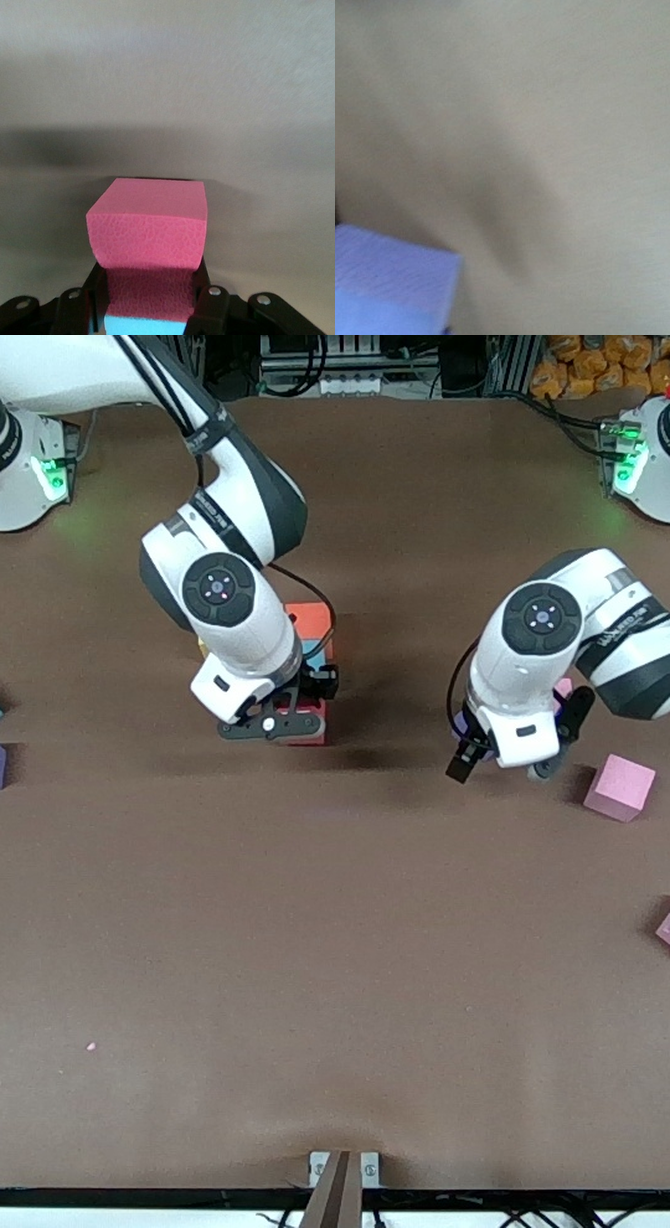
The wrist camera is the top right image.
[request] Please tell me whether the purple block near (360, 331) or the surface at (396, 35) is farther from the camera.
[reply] surface at (396, 35)
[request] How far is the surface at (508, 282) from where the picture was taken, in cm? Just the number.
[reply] 20.8
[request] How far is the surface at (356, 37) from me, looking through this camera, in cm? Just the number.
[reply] 19.7
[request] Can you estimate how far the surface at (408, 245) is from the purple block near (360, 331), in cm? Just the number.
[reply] 5.7
